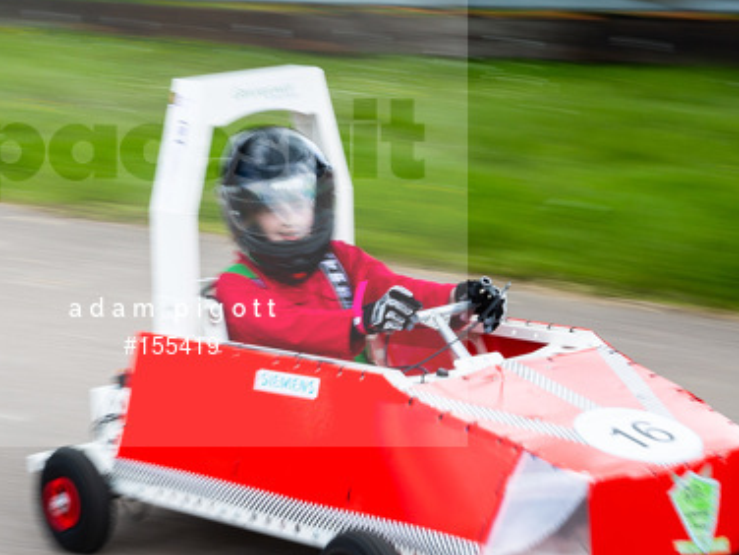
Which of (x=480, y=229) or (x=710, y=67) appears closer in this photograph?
(x=480, y=229)

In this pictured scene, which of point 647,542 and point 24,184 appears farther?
point 24,184

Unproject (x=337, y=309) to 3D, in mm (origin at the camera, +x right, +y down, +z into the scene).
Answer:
(-100, 98, 5166)

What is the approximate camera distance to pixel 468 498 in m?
4.42

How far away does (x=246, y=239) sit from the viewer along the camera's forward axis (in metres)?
5.12

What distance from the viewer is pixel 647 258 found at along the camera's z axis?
8.57 m

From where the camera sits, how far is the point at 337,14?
1177cm

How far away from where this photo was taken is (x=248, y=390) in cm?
488

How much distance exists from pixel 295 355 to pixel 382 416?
38cm

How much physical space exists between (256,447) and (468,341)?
83 centimetres

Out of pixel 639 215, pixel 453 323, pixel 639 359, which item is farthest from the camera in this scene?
pixel 639 215

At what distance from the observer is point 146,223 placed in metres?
9.50

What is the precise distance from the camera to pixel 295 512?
4781 mm

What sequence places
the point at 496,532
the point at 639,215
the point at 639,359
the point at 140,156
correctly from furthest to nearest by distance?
the point at 140,156 → the point at 639,215 → the point at 639,359 → the point at 496,532

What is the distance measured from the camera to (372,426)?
4601 mm

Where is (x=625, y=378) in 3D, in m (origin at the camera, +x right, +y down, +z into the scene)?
(0.72, 0.28, 4.95)

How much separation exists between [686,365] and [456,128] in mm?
3593

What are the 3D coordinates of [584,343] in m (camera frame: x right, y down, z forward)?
(0.63, 0.19, 5.08)

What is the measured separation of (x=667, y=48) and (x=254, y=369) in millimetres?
6829

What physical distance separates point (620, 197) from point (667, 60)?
2080mm

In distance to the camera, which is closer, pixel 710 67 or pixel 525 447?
pixel 525 447

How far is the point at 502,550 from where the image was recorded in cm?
437

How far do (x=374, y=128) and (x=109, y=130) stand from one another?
1787mm
